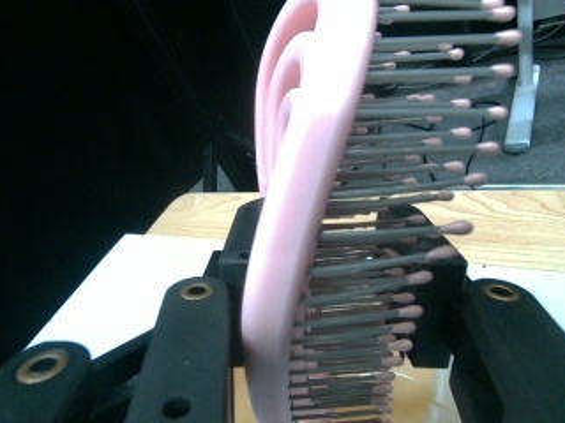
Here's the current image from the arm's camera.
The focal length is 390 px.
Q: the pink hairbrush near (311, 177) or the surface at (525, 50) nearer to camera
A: The pink hairbrush near (311, 177).
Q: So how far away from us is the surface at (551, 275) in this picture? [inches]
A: Approx. 9.0 in.
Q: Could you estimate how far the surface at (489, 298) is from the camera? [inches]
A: Approx. 2.7 in.
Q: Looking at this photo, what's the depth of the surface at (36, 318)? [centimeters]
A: Approx. 101.2 cm.
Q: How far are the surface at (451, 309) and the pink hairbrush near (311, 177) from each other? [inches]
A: Approx. 1.6 in.
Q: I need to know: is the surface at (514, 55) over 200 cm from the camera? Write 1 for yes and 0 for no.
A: 0
